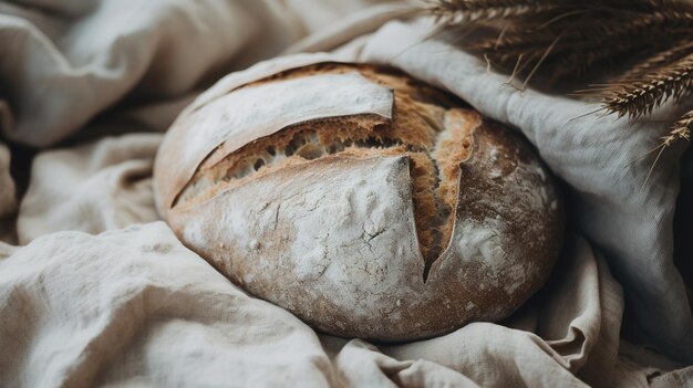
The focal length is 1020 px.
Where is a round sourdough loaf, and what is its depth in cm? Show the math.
Position in the image: (360, 199)
Opposite edges: (161, 149), (559, 249)
Size in the image = sqrt((559 - 161)^2 + (249 - 149)^2) = 410 px
Physical size ≈ 23.0 cm
Depth = focal length * physical size / size in the image = 1020 * 23.0 / 410 = 57.2 cm
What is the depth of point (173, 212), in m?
0.62
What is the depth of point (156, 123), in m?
0.76
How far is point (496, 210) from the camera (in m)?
0.56
